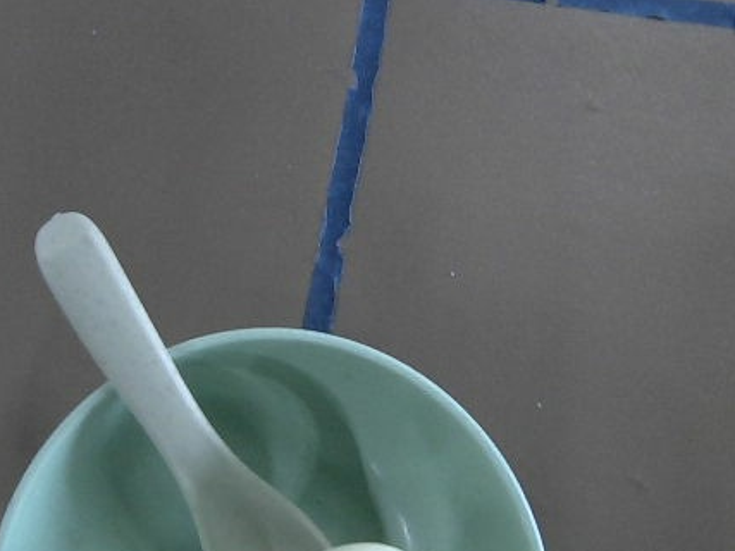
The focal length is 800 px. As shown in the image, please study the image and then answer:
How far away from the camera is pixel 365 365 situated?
8.31 inches

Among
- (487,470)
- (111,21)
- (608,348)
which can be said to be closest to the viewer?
(487,470)

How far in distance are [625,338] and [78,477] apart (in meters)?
0.17

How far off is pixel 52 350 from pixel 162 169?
71 mm

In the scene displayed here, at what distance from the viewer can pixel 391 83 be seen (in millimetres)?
281

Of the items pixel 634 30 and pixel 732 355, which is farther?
pixel 634 30

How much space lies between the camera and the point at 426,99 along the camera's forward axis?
0.28m

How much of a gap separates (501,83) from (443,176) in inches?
1.57

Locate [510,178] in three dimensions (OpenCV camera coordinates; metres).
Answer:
(0.048, -0.033, 0.274)

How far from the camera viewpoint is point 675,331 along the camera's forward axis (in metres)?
0.26

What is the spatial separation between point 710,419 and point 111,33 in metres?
0.24

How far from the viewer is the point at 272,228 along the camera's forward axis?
10.54 inches

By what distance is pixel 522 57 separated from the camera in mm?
285

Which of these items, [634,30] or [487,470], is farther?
[634,30]

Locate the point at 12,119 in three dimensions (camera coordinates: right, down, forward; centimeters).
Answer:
(-12.5, -5.5, 27.4)

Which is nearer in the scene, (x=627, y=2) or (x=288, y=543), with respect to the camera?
(x=288, y=543)

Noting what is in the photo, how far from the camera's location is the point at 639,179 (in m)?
0.28

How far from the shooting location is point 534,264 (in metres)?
0.27

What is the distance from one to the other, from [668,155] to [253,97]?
14.3 cm

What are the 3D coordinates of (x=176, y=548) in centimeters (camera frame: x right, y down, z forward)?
(-5.6, 8.1, 23.0)

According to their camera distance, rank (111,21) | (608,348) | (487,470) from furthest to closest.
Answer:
1. (111,21)
2. (608,348)
3. (487,470)

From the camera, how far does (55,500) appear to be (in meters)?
0.20
